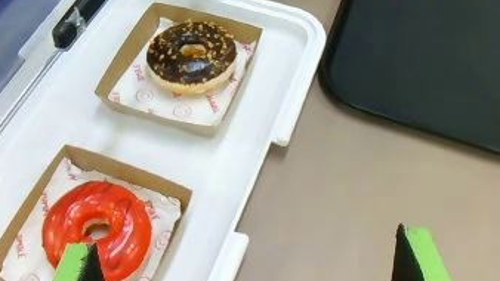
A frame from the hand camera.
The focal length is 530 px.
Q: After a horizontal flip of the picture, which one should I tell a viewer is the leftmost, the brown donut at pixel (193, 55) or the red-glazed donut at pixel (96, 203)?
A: the brown donut
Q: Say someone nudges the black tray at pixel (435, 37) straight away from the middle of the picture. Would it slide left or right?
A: right
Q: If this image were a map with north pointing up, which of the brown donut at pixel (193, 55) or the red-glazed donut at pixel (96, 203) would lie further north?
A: the brown donut
